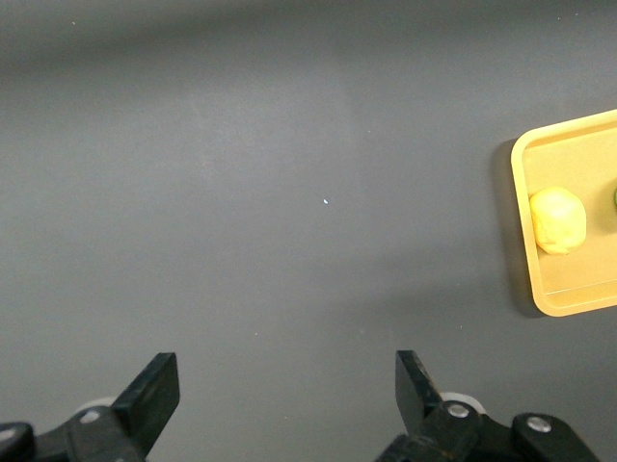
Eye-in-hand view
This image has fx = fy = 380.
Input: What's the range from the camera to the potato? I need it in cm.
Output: 47.5 centimetres.
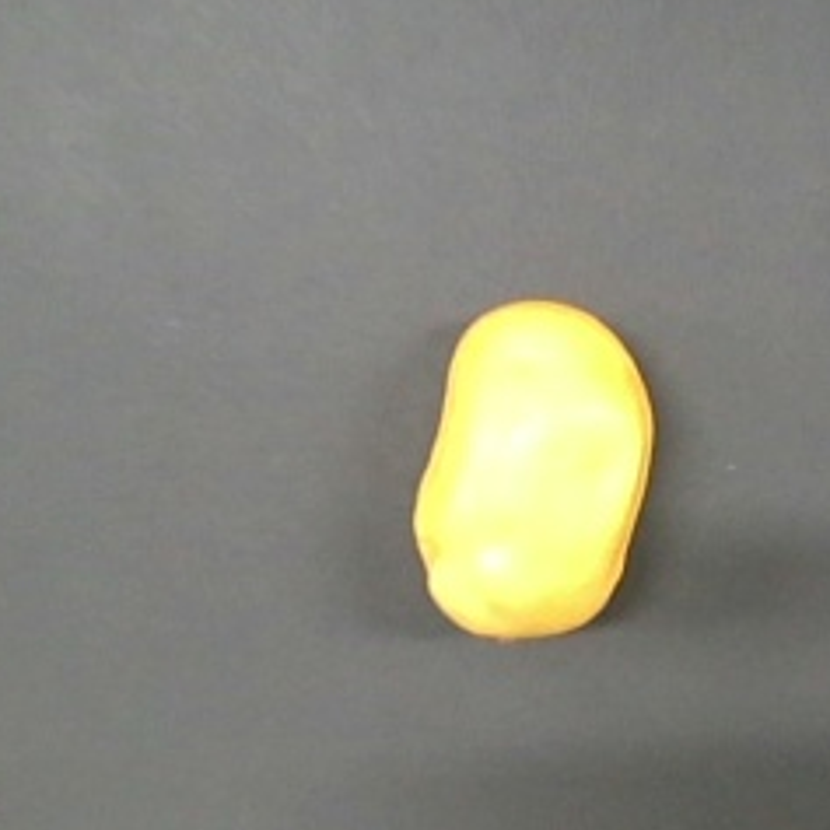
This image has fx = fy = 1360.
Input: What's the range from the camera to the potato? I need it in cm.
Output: 36.0 centimetres.
